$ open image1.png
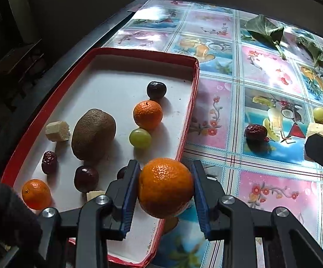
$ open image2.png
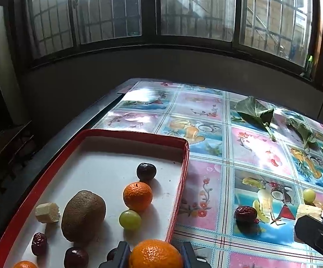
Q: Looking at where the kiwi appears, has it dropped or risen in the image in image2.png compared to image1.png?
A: Dropped
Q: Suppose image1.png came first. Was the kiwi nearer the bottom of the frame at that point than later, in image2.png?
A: No
